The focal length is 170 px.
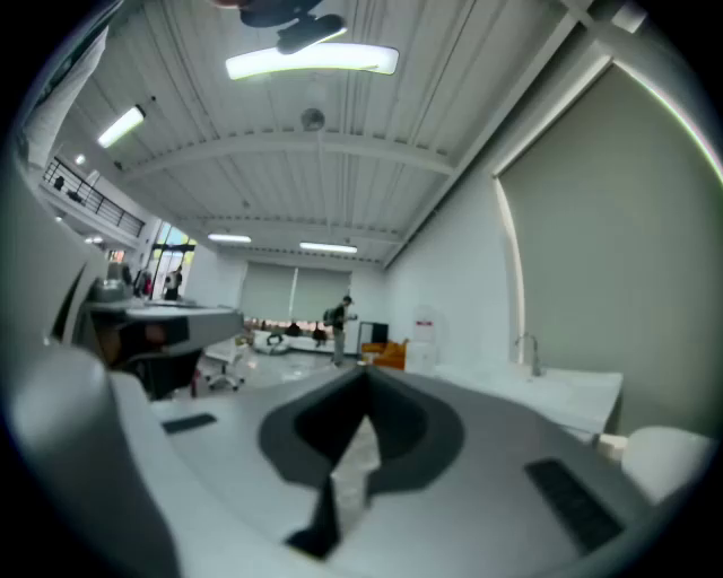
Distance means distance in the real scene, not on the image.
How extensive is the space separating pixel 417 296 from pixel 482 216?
1688mm

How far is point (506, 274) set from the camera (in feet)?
3.585

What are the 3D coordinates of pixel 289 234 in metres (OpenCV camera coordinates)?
(-1.786, -1.272, 3.798)

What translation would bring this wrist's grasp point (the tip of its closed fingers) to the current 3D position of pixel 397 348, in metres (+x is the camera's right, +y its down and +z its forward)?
(0.608, 1.067, 2.874)

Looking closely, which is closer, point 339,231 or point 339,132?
point 339,132

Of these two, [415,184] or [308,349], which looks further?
[308,349]

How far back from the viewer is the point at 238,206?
2.664 m

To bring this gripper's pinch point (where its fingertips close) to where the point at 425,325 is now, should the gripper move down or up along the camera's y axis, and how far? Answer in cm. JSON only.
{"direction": "down", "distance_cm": 42.7}

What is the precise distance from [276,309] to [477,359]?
5.068m

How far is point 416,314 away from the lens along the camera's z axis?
6.838ft

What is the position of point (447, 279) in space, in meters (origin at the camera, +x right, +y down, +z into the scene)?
(1.020, -0.094, 1.950)

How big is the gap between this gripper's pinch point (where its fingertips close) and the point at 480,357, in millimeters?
1635

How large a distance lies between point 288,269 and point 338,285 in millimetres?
1633

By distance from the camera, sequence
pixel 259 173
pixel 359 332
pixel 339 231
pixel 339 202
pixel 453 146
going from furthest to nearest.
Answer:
1. pixel 359 332
2. pixel 339 231
3. pixel 339 202
4. pixel 259 173
5. pixel 453 146

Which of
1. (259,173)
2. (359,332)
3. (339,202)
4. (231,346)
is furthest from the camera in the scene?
(359,332)

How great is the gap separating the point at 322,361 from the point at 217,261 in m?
4.711

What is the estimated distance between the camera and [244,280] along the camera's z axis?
15.641ft

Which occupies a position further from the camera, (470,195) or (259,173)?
(259,173)

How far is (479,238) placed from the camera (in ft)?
4.655

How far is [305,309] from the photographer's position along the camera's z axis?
4.934 meters

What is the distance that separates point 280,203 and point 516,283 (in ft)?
11.282

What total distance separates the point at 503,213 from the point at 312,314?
4.897 m

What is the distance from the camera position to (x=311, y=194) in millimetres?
2437

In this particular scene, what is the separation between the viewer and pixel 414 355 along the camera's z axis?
1.904 meters

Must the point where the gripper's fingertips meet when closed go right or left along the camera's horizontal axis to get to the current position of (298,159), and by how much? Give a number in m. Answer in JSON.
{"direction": "left", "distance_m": 0.818}

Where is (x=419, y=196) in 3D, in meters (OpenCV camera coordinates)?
(0.828, -1.348, 2.302)

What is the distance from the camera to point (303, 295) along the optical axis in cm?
498.1
